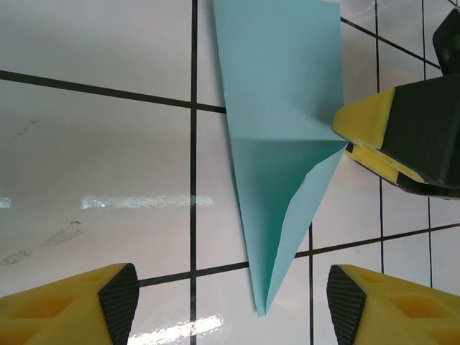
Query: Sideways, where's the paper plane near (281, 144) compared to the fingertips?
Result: Right: 35 millimetres.
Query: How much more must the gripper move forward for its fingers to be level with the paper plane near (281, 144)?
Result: Approx. 118 millimetres.
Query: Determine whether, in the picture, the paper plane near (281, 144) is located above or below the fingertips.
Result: Above.
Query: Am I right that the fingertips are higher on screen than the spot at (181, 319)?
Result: Yes.
